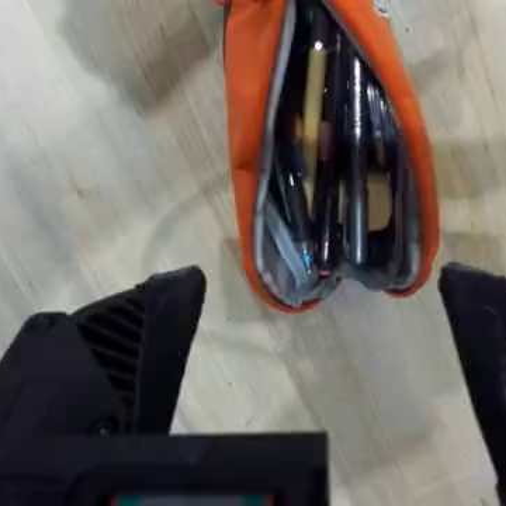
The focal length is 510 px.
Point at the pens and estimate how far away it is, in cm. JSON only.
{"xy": [339, 127], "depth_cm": 29.3}
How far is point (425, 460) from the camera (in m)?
0.386
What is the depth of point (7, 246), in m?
0.350
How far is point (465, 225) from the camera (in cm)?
34.6
